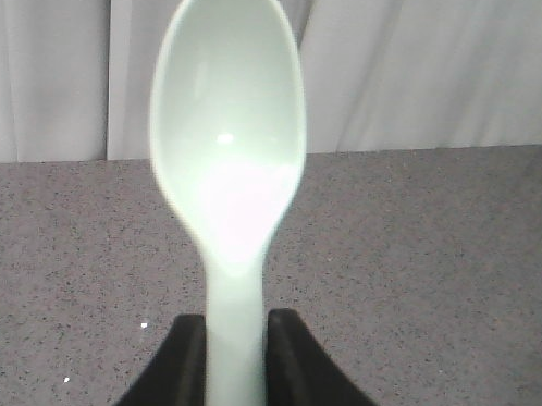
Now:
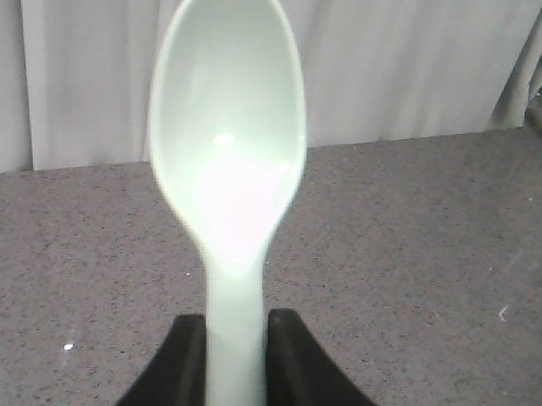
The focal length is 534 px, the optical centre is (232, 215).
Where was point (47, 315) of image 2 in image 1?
[123, 295]
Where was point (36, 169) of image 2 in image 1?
[110, 159]
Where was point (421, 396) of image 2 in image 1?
[484, 398]
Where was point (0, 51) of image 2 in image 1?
[89, 45]
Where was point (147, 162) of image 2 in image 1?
hidden
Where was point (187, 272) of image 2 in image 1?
hidden
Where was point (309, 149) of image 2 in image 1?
[367, 153]
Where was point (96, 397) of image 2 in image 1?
hidden
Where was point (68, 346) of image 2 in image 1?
[142, 325]
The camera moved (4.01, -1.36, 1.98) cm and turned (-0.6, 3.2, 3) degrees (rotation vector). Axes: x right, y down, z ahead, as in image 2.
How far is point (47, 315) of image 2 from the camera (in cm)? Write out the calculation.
In image 1: (123, 295)
Lens distortion: small
Without the rotation = (123, 295) rotated by (0.6, -3.2, -3) degrees = (96, 297)
Parallax in x = 96 - 47 = 49 px
Pixels from centre = 96 - 232 = -136 px
Depth = (focal length * move right - pixels from centre * move ahead) / parallax = (534 * 4.01 - (-136) * 1.98) / 49 = (2141.34 - (-269.28)) / 49 = 2410.62 / 49 = 49.2 cm
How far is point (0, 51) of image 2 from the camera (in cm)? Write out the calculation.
In image 1: (89, 45)
Lens distortion: small
Without the rotation = (89, 45) rotated by (0.6, -3.2, -3) degrees = (47, 45)
Parallax in x = 47 - 0 = 47 px
Pixels from centre = 47 - 232 = -185 px
Depth = (focal length * move right - pixels from centre * move ahead) / parallax = (534 * 4.01 - (-185) * 1.98) / 47 = (2141.34 - (-366.3)) / 47 = 2507.64 / 47 = 53.4 cm
